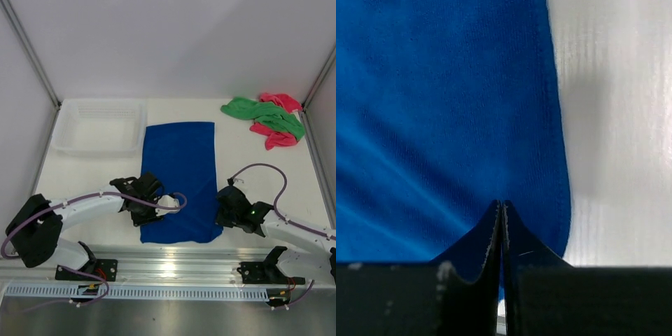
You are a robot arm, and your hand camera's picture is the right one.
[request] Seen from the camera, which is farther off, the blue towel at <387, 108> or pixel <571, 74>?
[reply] The blue towel at <387, 108>
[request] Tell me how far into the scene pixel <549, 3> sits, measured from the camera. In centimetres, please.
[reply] Roughly 14.5 cm
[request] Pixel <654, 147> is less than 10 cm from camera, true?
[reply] No
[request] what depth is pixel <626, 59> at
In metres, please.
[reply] Roughly 0.143 m
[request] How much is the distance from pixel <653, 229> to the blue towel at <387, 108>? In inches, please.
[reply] Roughly 6.1 in
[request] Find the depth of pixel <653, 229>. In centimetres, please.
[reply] Roughly 16.5 cm
